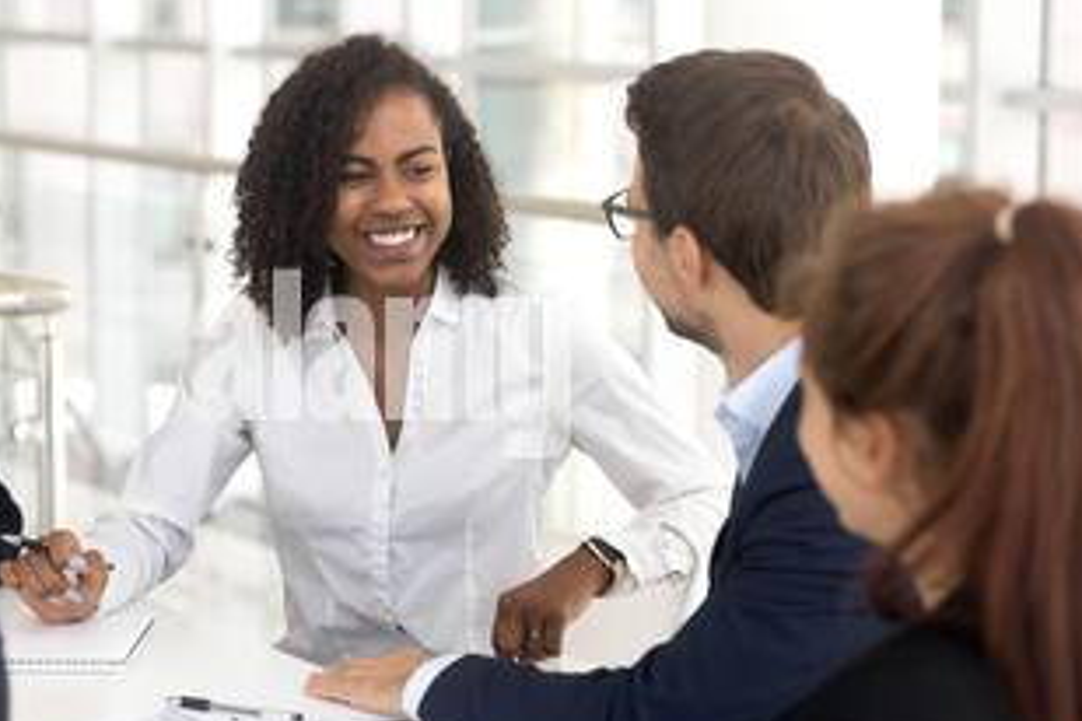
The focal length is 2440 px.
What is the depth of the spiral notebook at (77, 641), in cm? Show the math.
Edge pixels: (1, 630), (152, 628)
Actual size ≈ 16.7 cm
Size in pixels = sqrt((152 - 1)^2 + (630 - 628)^2) = 151 px
Depth = focal length * actual size / size in pixels = 2440 * 16.7 / 151 = 269.9 cm
